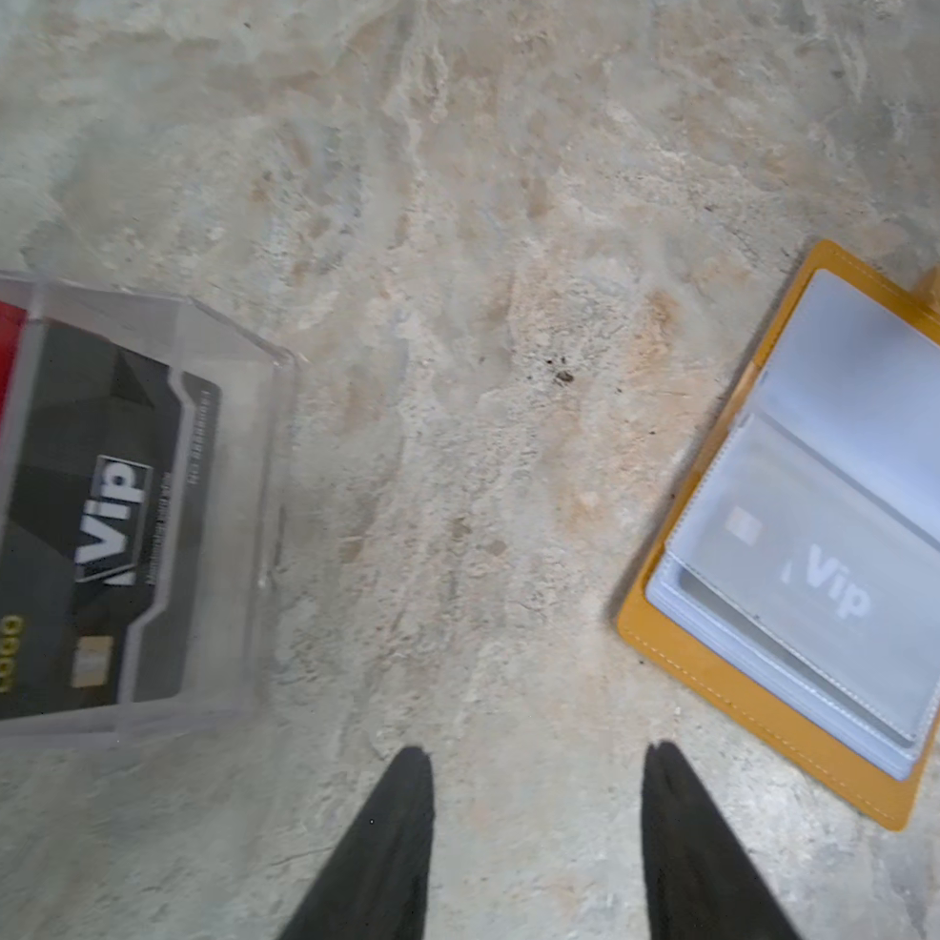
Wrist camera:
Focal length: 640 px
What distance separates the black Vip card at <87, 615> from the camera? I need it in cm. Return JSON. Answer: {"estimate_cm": 15.8}
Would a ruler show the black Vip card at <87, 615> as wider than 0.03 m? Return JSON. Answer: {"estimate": true}
